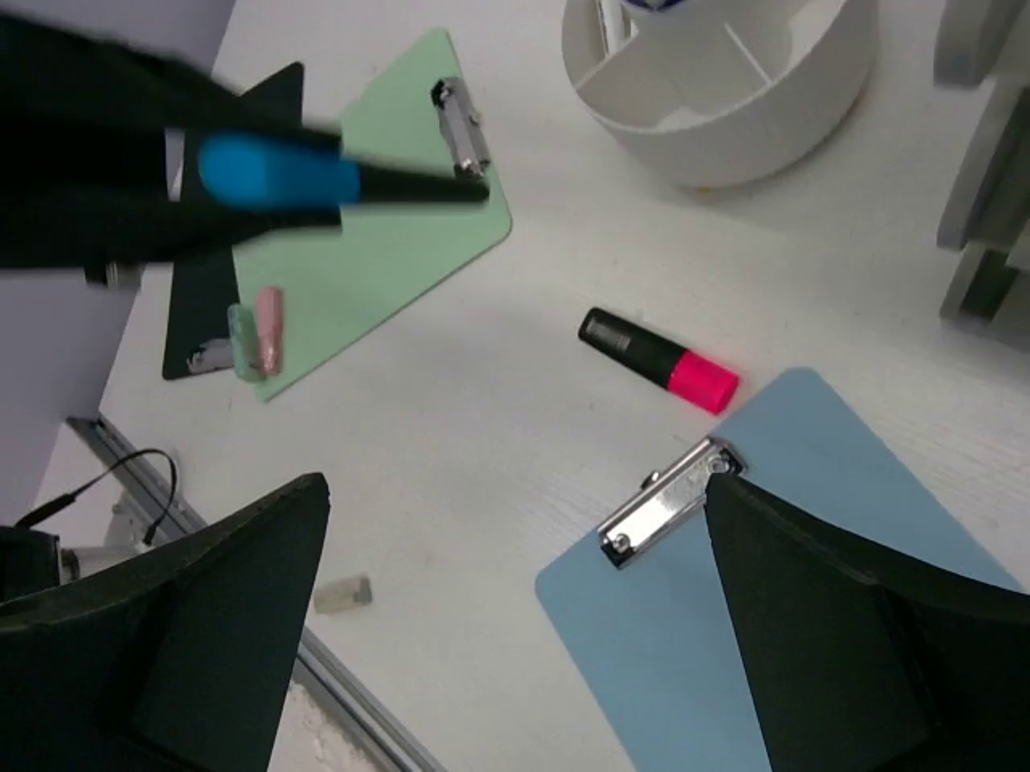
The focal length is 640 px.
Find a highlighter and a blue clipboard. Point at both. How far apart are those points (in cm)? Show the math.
Highlighter: at (670, 365), depth ≈ 36.1 cm
Blue clipboard: at (646, 631), depth ≈ 36.5 cm
Difference across the image ≈ 15.4 cm
Depth difference = 36.5 − 36.1 = 0.4 cm
Total distance = √(difference across the image² + depth difference²) = √(15.4² + 0.4²) = 15.4 cm
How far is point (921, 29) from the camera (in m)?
0.327
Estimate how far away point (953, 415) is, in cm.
29.8
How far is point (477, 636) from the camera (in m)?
0.428
